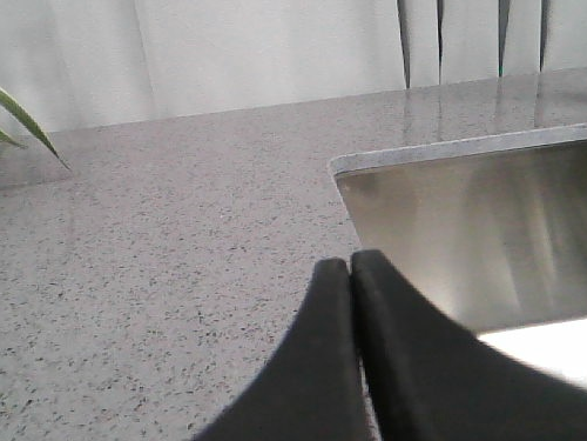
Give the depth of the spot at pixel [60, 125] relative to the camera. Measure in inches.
23.9 inches
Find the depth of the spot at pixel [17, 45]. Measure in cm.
57.0 centimeters
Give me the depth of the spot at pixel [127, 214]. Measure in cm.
41.8 centimeters
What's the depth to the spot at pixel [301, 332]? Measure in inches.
3.4 inches
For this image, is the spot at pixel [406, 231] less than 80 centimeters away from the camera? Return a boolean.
true
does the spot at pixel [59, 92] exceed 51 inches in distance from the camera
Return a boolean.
false
